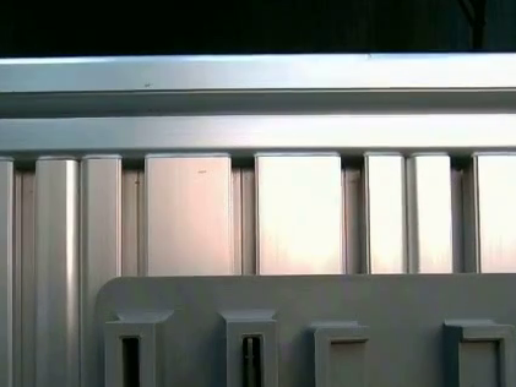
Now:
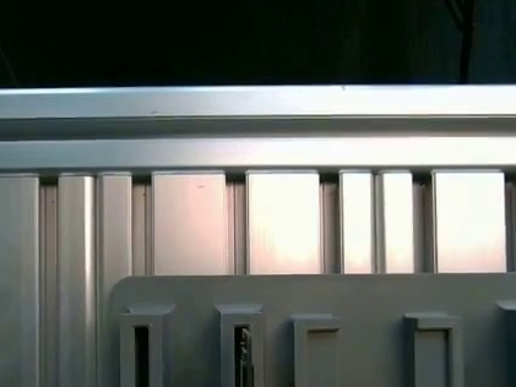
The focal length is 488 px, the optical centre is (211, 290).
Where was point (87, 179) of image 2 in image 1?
[69, 163]
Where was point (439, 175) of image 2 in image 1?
[482, 159]
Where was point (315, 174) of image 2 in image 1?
[336, 157]
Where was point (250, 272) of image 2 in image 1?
[260, 272]
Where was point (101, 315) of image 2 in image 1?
[85, 323]
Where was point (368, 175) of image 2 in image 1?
[398, 159]
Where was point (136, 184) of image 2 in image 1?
[127, 169]
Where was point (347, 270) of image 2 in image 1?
[374, 269]
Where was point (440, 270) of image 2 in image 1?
[484, 269]
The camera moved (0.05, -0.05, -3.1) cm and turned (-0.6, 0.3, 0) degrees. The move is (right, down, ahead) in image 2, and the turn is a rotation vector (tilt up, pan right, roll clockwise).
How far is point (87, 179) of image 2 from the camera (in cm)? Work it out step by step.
In image 1: (69, 163)
Lens distortion: small
Without the rotation = (69, 163) rotated by (0.6, -0.3, 0) degrees = (66, 157)
Disparity in y = 157 - 179 = -22 px
Pixels from centre = 157 - 290 = -133 px
Depth = (focal length × move down - pixels from centre × move ahead) / disparity = (488 × (-0.05) - (-133) × (-3.1)) / (-22) = (-24.4 - 412.3) / (-22) = -436.7 / (-22) = 19.8 cm
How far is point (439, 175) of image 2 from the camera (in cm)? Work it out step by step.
In image 1: (482, 159)
Lens distortion: small
Without the rotation = (482, 159) rotated by (0.6, -0.3, 0) degrees = (479, 154)
Disparity in x = 479 - 439 = 40 px
Pixels from centre = 479 - 211 = 268 px
Depth = (focal length × move right - pixels from centre × move ahead) / disparity = (488 × 0.05 - 268 × (-3.1)) / 40 = (24.4 - (-830.8)) / 40 = 855.2 / 40 = 21.4 cm
